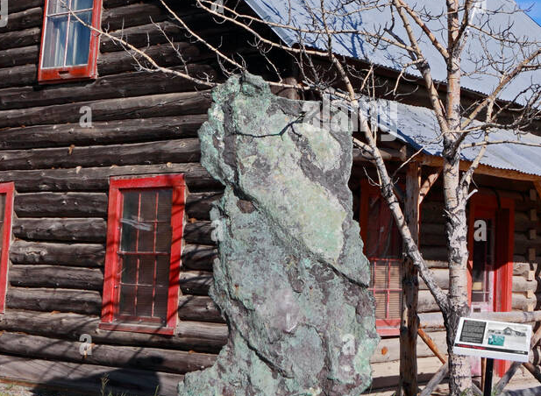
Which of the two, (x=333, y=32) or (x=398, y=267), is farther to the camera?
(x=398, y=267)

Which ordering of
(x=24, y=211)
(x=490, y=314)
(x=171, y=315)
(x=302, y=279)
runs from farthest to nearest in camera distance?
(x=24, y=211), (x=171, y=315), (x=490, y=314), (x=302, y=279)

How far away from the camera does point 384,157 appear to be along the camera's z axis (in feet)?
30.6

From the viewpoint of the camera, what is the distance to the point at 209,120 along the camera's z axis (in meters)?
7.62

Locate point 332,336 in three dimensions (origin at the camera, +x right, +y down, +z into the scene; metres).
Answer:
(0.48, 1.07, 7.30)

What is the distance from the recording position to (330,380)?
23.6 ft

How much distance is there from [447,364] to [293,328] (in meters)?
2.19

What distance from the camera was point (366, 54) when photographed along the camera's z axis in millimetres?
10350

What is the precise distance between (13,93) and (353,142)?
5.78 meters

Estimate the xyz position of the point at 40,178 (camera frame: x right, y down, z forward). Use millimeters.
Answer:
(-2885, -256, 12169)

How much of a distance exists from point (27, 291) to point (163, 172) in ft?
8.82

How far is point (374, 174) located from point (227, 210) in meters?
3.61

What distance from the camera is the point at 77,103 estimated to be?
11868 mm

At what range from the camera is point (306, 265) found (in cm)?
739

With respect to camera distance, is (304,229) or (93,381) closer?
(304,229)

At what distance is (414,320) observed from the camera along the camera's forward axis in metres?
8.82

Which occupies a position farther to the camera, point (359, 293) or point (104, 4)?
point (104, 4)

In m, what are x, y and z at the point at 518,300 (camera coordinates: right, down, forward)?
(3.63, 1.50, 13.62)

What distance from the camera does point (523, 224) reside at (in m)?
13.7

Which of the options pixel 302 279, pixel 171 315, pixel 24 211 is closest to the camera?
pixel 302 279

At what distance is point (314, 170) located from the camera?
7666 mm

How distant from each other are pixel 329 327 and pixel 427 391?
1898 mm

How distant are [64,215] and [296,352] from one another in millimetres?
5436
